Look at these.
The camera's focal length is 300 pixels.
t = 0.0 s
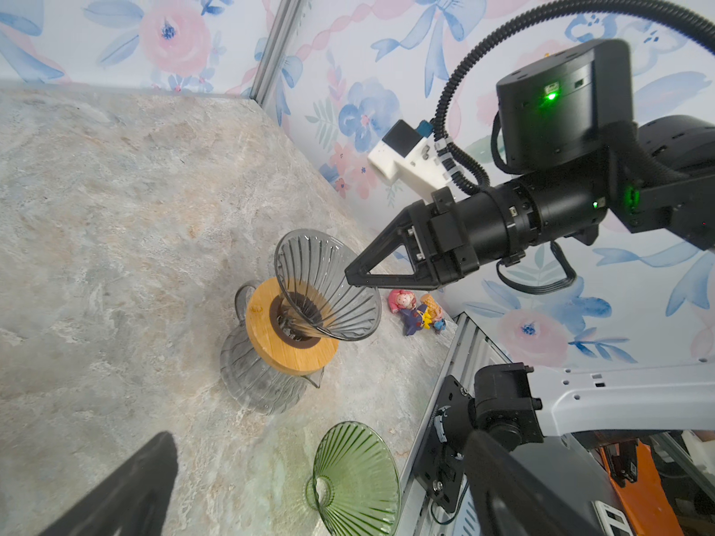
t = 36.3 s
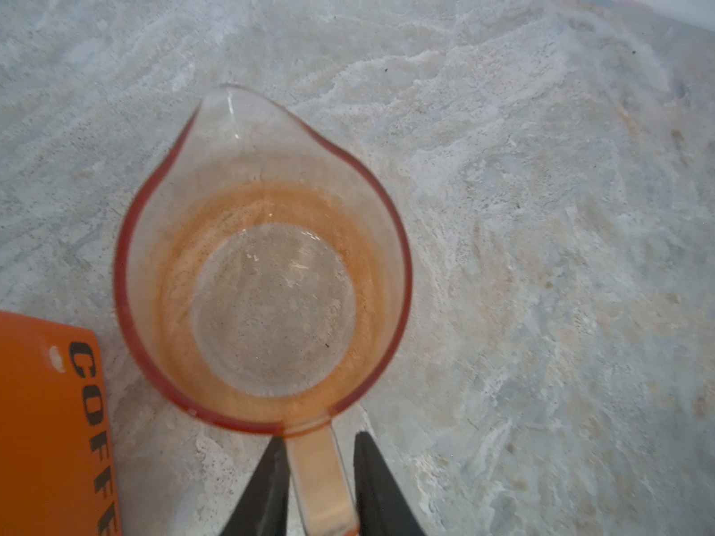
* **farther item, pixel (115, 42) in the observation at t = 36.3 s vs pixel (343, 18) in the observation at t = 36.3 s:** pixel (343, 18) in the observation at t = 36.3 s
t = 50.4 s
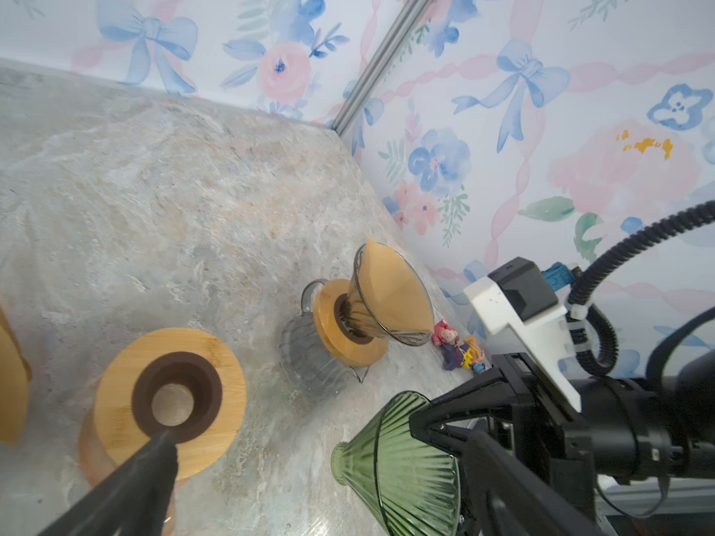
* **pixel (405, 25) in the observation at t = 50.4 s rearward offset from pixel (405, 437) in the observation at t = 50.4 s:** 0.467 metres
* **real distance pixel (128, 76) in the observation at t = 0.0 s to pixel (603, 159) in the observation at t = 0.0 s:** 0.697 metres
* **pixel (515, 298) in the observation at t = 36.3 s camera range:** 0.195 metres
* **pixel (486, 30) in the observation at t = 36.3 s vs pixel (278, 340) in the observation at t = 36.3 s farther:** pixel (486, 30) in the observation at t = 36.3 s
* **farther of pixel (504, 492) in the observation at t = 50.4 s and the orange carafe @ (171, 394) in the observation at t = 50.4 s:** the orange carafe @ (171, 394) in the observation at t = 50.4 s
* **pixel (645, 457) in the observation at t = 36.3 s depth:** 0.193 metres
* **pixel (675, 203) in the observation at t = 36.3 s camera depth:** 0.246 metres
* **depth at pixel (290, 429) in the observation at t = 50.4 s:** 0.342 metres
